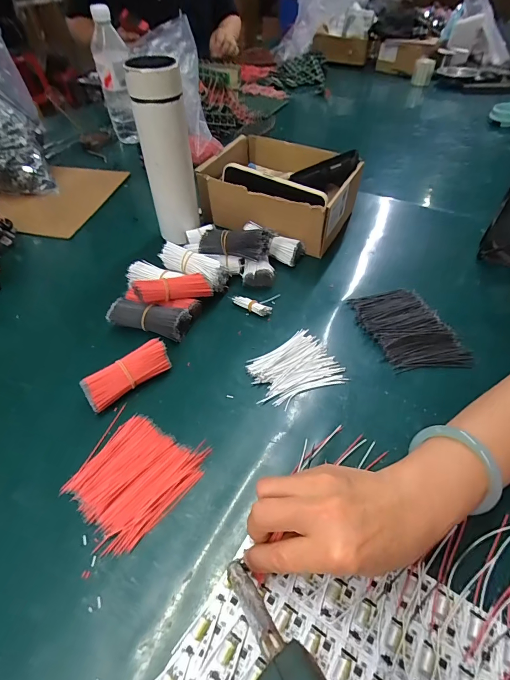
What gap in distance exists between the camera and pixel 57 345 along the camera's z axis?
1.381 feet

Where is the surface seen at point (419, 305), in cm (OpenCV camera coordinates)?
(21.0, -4.4, 45.1)

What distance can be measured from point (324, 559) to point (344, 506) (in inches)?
1.32

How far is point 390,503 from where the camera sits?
0.241 metres

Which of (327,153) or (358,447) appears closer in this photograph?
(358,447)

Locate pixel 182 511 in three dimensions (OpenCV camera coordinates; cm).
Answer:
(-6.1, 14.5, 29.9)

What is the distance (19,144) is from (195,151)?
29.2 cm

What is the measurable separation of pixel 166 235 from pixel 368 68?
123.3 centimetres

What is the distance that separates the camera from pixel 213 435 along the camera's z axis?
1.131 ft

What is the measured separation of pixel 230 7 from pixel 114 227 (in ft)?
3.490

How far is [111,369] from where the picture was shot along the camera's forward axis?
0.357m

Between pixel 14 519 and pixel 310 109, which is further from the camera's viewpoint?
pixel 310 109

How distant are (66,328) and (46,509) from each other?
0.220m

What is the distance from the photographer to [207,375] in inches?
15.46

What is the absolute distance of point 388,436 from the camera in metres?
0.344

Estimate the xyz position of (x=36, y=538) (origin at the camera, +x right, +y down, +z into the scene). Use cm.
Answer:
(-17.6, 16.0, 28.4)

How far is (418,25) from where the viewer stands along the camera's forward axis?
1253 millimetres

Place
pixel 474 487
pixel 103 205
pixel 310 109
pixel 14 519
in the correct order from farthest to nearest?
pixel 310 109 > pixel 103 205 > pixel 14 519 > pixel 474 487

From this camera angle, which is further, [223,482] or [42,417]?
[42,417]

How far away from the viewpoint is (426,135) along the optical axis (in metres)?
0.867

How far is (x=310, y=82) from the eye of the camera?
110.6 centimetres

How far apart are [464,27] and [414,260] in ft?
4.075

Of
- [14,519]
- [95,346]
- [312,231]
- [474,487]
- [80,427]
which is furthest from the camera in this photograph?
[312,231]
